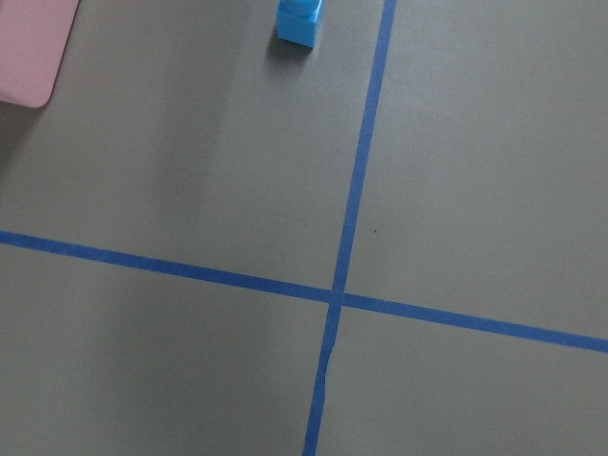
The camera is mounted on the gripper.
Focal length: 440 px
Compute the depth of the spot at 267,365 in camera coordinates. Its depth is about 34.1cm.
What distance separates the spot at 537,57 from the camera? Its depth is about 37.1cm.
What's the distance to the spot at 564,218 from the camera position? The spot at 564,218 sits about 35.8cm away.
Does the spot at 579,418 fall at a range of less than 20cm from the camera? No
